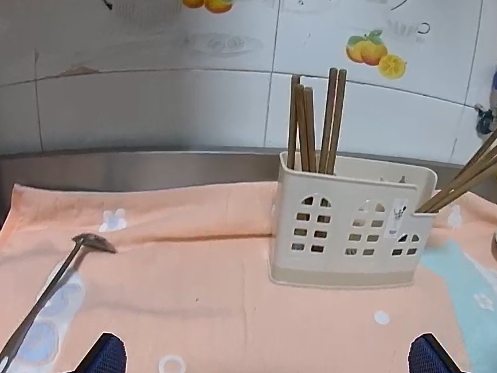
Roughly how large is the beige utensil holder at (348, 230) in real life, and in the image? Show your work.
Actual size ≈ 15.6 cm
Edge pixels: (348, 287), (359, 158)
Size in the image = sqrt((359 - 348)^2 + (287 - 158)^2) = 129 px
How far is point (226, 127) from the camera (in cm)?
46.5
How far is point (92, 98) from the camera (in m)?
0.407
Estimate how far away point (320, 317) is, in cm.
37.4
